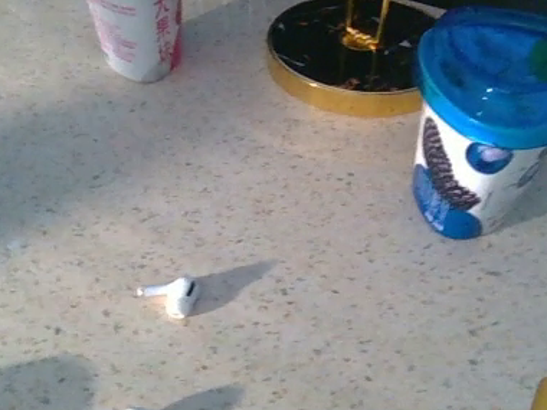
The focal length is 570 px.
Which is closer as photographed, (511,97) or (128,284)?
(511,97)

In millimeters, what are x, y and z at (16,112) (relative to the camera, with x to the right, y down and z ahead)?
(-198, -71, 421)

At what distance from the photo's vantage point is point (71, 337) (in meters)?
0.291

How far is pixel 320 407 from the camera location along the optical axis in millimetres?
271

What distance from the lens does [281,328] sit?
30.0cm

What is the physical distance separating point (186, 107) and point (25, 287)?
18.4 cm

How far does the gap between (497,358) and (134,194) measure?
0.763ft

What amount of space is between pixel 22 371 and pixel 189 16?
366 mm

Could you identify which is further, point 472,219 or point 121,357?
point 472,219

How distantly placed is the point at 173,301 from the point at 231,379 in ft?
0.167

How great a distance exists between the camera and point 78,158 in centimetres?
38.7

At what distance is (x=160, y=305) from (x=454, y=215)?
172 mm

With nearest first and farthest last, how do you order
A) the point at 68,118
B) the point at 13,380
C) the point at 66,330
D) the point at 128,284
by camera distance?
1. the point at 13,380
2. the point at 66,330
3. the point at 128,284
4. the point at 68,118

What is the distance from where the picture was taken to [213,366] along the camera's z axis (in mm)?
283

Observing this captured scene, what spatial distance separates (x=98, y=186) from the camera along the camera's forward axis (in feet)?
1.211

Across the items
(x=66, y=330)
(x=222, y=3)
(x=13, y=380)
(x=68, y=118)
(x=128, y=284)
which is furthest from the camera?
(x=222, y=3)

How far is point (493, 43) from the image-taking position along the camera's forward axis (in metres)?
0.307

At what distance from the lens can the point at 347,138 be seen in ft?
1.335

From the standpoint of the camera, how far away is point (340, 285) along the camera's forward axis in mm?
319

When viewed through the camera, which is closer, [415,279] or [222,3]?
[415,279]

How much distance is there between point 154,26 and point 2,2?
0.777 feet

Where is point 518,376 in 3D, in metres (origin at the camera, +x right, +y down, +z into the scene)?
(0.121, 0.085, 0.285)

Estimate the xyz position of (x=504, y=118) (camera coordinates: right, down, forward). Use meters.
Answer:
(0.107, -0.040, 0.266)
